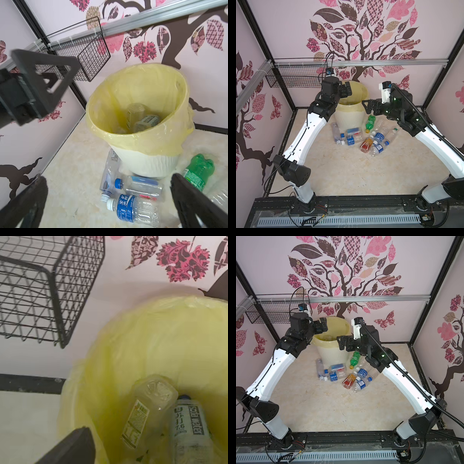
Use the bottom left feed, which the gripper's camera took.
what's the gap in depth from point (143, 341) to point (109, 291)
I need it in meters. Use a full sentence. With point (143, 341) set to zero depth, point (109, 291) sits at 0.087 meters.
Point (39, 423) farther than point (169, 394) by in meters? Use a full sentence. Along the optical axis, point (39, 423) is offset behind point (169, 394) by 0.159 meters.
Less than 0.2 meters between the lens and point (16, 353)? Nope.
